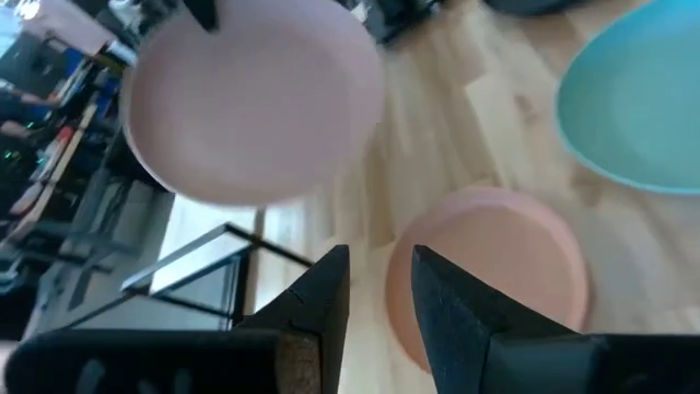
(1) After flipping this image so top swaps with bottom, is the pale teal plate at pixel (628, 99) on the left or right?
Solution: Right.
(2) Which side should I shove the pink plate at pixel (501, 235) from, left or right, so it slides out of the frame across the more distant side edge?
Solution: Right.
